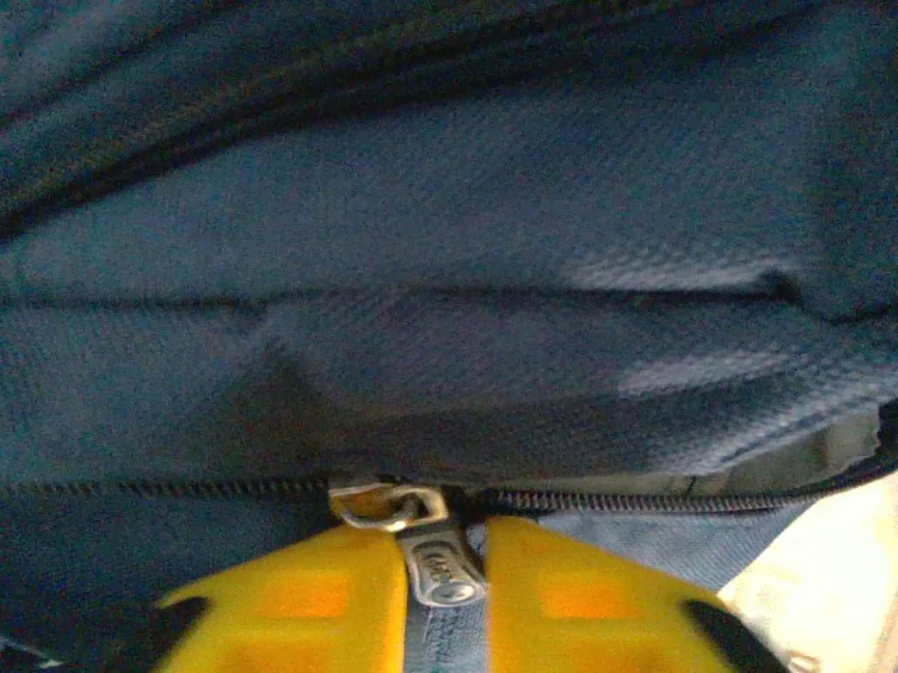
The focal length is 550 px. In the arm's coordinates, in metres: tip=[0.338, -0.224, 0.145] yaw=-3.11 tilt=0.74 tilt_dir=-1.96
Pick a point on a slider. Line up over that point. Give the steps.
Slider: pixel (382, 505)
Spot straight below the gripper: (444, 542)
Gap right in the picture ≈ -0.012 m
Gap up in the picture ≈ 0.006 m
Picture right, in the arm's axes = (cos(yaw), sin(yaw)) = (cos(-3.11), sin(-3.11)) = (-1.000, -0.032)
Picture up, in the arm's axes = (-sin(yaw), cos(yaw)) = (0.032, -1.000)
Move = gap right × picture right + gap up × picture up = -0.012 × (-1.000, -0.032) + 0.006 × (0.032, -1.000) = (0.012, -0.006) m
Target = tip + move = (0.338, -0.224) + (0.012, -0.006) = (0.350, -0.230) m
Length of the move = √(0.012² + (-0.006)²) = 0.013 m
Lined up before moving (within 0.02 m)? 0.013 < 0.02, so yes
